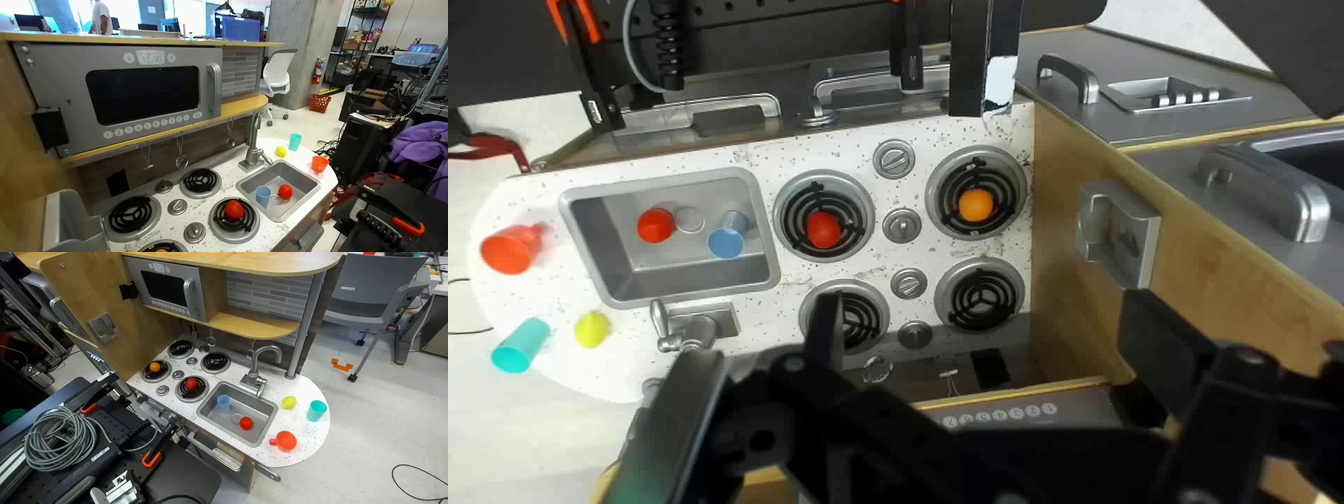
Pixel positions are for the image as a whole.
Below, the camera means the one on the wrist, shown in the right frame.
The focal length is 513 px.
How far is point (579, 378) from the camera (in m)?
0.786
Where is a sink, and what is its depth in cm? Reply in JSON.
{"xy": [678, 282], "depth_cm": 74.5}
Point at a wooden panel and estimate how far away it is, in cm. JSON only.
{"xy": [1057, 252], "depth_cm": 61.6}
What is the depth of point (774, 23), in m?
0.434
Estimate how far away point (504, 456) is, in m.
1.645
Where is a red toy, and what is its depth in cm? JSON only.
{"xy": [824, 230], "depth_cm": 65.2}
